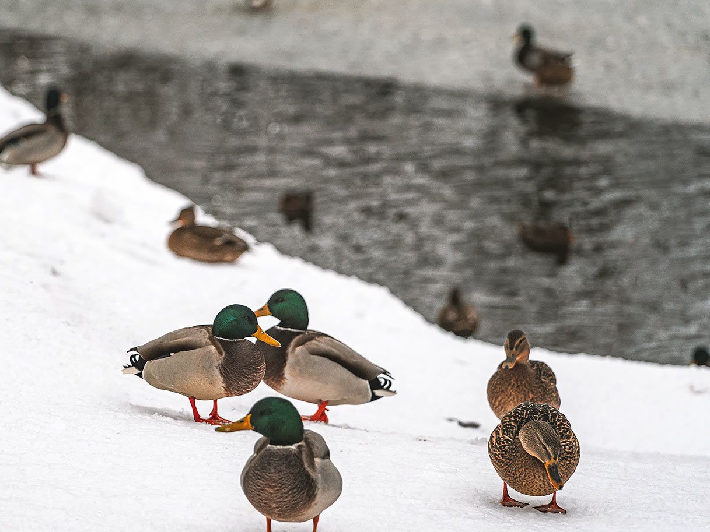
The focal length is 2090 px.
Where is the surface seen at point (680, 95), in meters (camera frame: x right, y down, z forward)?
(4.57, -2.40, 29.37)

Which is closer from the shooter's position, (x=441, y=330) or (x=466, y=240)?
(x=441, y=330)

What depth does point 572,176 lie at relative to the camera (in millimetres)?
24047

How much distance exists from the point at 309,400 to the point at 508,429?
187 centimetres

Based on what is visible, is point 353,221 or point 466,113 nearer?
point 353,221

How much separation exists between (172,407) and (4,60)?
75.2ft

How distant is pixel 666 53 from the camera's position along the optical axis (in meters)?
31.9

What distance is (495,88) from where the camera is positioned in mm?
29944

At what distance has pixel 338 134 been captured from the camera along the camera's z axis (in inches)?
1034

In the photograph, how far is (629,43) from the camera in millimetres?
32707

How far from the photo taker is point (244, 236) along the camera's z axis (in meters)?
17.6

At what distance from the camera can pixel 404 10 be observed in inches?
1401

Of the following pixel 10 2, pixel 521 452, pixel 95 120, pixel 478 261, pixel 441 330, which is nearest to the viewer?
pixel 521 452

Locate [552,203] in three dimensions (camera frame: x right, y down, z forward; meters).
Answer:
(2.11, -0.67, 22.34)

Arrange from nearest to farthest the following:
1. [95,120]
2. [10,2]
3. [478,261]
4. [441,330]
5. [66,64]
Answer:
1. [441,330]
2. [478,261]
3. [95,120]
4. [66,64]
5. [10,2]

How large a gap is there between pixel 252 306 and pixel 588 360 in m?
2.25

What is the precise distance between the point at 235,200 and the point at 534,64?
9.05 meters

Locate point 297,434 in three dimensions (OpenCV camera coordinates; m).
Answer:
(-0.18, 0.52, 6.47)

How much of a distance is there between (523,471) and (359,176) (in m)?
15.9

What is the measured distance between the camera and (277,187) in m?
22.4

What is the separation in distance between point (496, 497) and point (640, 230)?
1327 cm

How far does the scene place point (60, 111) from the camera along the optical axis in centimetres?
1723

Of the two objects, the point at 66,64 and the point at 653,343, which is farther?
the point at 66,64
